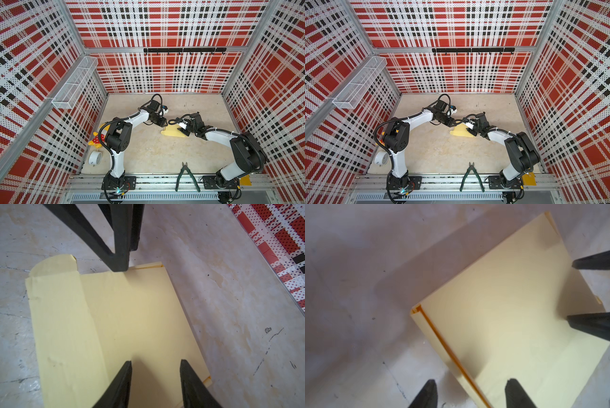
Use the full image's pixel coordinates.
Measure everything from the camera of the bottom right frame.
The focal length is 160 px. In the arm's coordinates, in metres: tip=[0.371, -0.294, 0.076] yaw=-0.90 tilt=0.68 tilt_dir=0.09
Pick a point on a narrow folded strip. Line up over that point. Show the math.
Narrow folded strip: at (440, 347)
Spot straight below the gripper: (460, 377)
Error right in the image ≈ -0.014 m
Error up in the image ≈ 0.020 m
Image right, in the arm's axes = (cos(yaw), sin(yaw)) = (cos(-0.90), sin(-0.90)) = (0.622, -0.783)
Image up, in the arm's axes = (-sin(yaw), cos(yaw)) = (0.783, 0.622)
Move = error right × image right + error up × image up = -0.014 × (0.622, -0.783) + 0.020 × (0.783, 0.622) = (0.007, 0.023) m
New position = tip + move = (0.371, -0.294) + (0.007, 0.023) = (0.378, -0.271) m
Distance to move = √(0.007² + 0.023²) = 0.024 m
Lined up already (within 0.02 m)? 0.024 ≥ 0.02, so no
